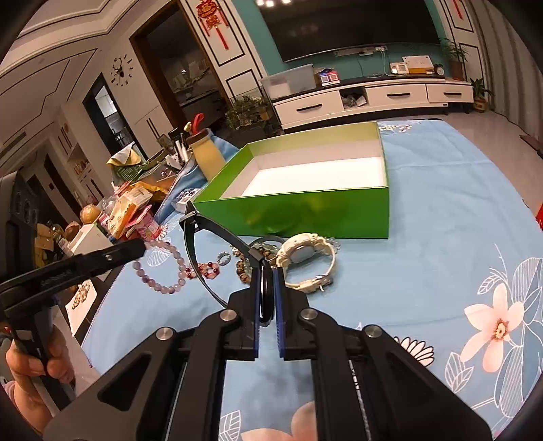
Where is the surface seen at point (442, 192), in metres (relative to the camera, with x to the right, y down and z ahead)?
(0.255, -0.042, 0.226)

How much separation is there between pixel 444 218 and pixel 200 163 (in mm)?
537

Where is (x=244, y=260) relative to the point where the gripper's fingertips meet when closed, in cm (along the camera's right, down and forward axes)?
(-3.3, 1.5, 14.2)

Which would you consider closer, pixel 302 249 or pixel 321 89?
pixel 302 249

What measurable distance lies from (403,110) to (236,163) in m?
1.859

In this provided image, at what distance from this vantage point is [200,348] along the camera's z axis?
0.058 meters

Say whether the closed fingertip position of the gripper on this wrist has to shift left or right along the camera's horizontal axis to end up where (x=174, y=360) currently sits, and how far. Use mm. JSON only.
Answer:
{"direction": "left", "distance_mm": 35}

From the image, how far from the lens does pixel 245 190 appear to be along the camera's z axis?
43.0cm

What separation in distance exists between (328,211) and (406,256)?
0.343 ft

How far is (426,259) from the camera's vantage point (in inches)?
6.92

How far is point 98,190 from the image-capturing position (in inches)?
119.56

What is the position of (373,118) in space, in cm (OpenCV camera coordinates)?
(96.1, -93.6, 156.7)

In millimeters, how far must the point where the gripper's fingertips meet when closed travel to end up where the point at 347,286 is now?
111

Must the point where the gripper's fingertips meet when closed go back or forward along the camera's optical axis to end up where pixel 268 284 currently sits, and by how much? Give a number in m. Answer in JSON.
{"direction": "back", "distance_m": 0.019}

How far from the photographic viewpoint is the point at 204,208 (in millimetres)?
309

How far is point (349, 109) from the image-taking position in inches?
61.62

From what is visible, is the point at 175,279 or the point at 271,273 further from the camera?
the point at 175,279

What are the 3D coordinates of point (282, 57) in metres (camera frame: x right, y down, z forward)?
(0.137, -1.565, 1.551)

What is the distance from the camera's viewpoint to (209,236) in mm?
358

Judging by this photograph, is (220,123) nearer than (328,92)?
No

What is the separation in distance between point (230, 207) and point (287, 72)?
5.704 feet

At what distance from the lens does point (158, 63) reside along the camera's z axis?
1927 millimetres

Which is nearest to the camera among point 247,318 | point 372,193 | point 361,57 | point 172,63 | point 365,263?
point 247,318

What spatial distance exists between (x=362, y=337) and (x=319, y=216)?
0.180 metres

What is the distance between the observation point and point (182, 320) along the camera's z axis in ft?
0.786

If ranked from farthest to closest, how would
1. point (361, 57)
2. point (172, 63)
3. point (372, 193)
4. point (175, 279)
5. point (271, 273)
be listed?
point (172, 63), point (361, 57), point (175, 279), point (372, 193), point (271, 273)

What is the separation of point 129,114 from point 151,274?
315.1 cm
